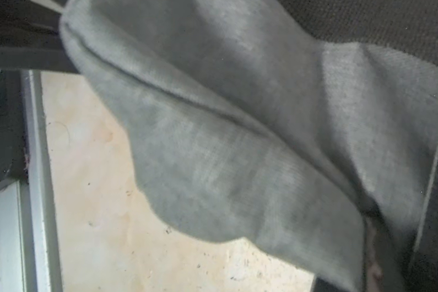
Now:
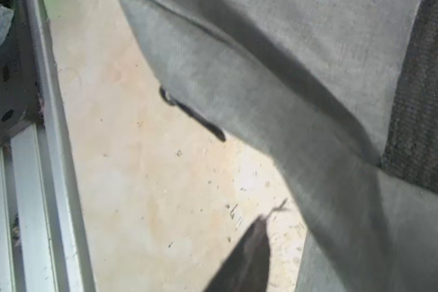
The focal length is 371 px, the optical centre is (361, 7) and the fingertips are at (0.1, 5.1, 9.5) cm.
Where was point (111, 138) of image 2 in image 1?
[98, 205]
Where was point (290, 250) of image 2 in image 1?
out of view
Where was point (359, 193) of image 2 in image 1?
out of view
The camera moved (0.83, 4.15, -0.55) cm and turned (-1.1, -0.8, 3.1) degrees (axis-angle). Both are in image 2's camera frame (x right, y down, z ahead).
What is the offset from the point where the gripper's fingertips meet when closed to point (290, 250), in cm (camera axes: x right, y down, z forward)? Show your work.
Match in image 1: out of view, so can't triangulate
Depth ≈ 19.5 cm
Right of the camera ≈ -3.7 cm
Down from the camera ≈ 11.9 cm
Offset = (right, down, depth) - fingertips = (-3.7, 11.9, 19.5) - (0.1, 5.1, 9.5) = (-3.8, 6.8, 10.0) cm
Between the fingers? no
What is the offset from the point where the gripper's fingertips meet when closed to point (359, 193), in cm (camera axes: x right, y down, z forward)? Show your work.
Match in image 1: out of view, so can't triangulate
Depth ≈ 12.3 cm
Right of the camera ≈ -0.1 cm
Down from the camera ≈ 5.7 cm
Offset = (right, down, depth) - fingertips = (-0.1, 5.7, 12.3) - (0.1, 5.1, 9.5) = (-0.2, 0.6, 2.8) cm
Between the fingers? no
